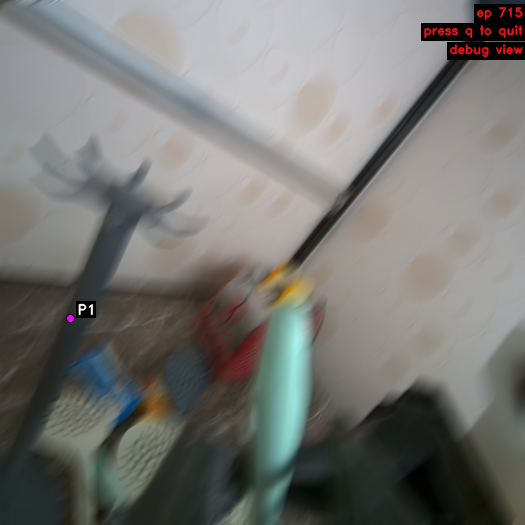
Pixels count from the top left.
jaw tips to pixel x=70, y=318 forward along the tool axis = 112 mm.
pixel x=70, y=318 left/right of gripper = Left.
